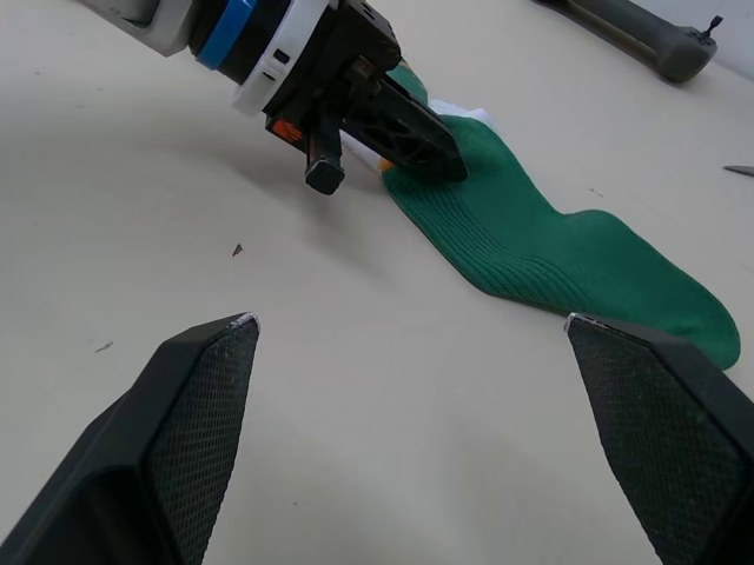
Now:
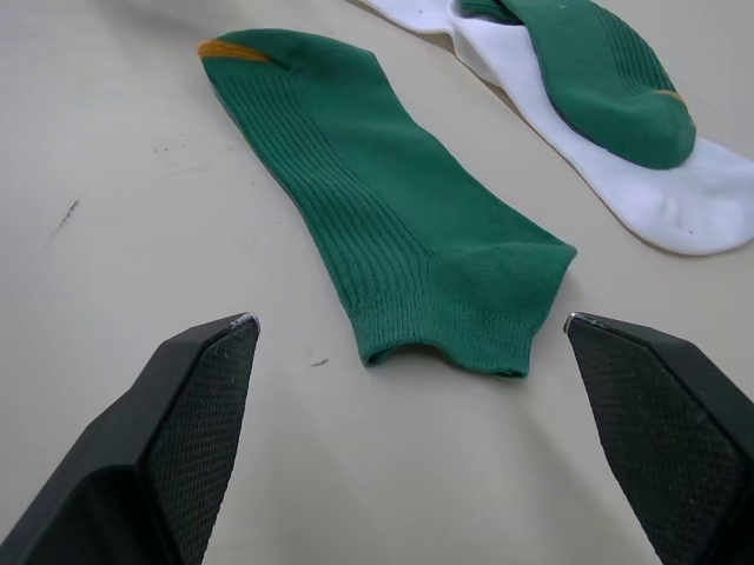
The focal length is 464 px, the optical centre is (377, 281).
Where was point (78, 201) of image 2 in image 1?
out of view
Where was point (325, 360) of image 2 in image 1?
[112, 342]
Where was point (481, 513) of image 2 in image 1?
[290, 430]
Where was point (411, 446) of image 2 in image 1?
hidden
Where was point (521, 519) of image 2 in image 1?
[326, 424]
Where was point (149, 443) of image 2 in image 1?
on the gripper
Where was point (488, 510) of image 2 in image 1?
[296, 426]
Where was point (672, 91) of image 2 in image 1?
[401, 61]
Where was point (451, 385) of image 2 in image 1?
hidden
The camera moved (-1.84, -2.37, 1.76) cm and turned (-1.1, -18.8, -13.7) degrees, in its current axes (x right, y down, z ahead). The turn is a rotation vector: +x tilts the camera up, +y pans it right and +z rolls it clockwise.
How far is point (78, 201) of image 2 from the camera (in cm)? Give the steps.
Same point in image 1: out of view, so can't triangulate
Estimated depth ≈ 17.3 cm
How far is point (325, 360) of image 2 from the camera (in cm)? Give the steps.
Same point in image 1: (112, 342)
Lens distortion: small
Without the rotation = (112, 342) rotated by (1.1, 18.8, 13.7) degrees = (282, 286)
Disparity in y = 286 - 360 = -74 px
Pixels from centre = 286 - 281 = 5 px
Depth = (focal length × move down - pixels from centre × move ahead) / disparity = (464 × (-2.37) - 5 × 1.76) / (-74) = (-1099.68 - 8.8) / (-74) = -1108.48 / (-74) = 15.0 cm
